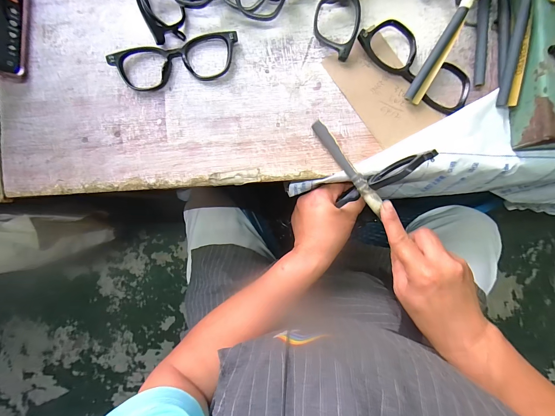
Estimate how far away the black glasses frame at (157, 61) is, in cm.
29.8
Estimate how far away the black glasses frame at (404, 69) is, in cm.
28.8
